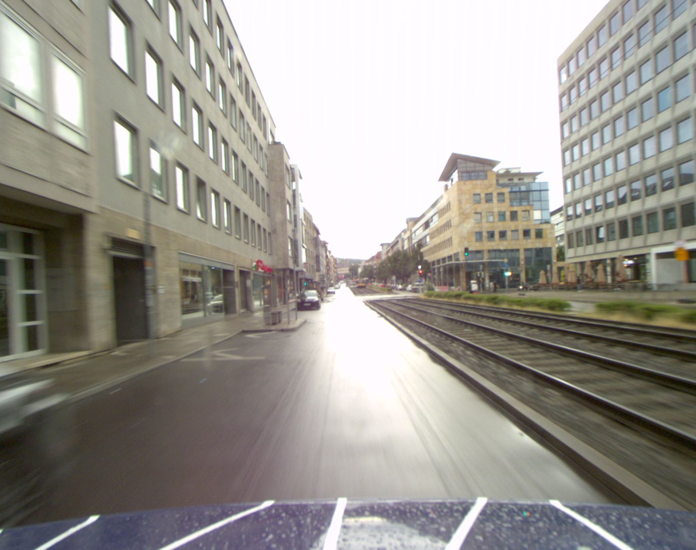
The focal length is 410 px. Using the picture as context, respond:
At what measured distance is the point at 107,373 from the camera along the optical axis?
27.2ft

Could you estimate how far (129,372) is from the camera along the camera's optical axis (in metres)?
8.43

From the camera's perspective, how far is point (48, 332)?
31.0 ft

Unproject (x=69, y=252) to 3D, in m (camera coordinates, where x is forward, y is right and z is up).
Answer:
(9.79, -6.64, 0.51)

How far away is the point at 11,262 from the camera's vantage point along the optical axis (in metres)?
8.71

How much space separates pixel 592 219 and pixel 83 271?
49.1m

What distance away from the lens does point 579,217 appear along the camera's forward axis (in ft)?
159

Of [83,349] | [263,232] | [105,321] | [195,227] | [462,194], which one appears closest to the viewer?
[83,349]

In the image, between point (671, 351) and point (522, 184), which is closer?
point (671, 351)

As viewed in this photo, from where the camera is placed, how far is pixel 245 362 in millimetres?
9527

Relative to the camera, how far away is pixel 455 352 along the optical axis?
10.0m

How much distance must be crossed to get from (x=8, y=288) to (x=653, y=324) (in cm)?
1680

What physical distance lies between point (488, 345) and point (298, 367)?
216 inches

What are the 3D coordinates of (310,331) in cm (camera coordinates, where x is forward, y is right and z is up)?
(1615, -147, -223)

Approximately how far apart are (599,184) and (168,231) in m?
45.0

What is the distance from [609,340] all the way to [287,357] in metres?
8.51

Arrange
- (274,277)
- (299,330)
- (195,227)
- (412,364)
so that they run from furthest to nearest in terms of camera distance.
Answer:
(274,277) > (195,227) > (299,330) > (412,364)

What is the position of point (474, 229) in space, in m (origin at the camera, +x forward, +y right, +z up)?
(72.62, 21.96, 7.82)

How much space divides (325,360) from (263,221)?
24.2 m

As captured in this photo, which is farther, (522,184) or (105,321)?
(522,184)

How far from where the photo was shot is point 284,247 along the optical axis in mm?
36768

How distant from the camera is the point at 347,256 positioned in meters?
76.0

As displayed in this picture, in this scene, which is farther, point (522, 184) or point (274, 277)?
point (522, 184)
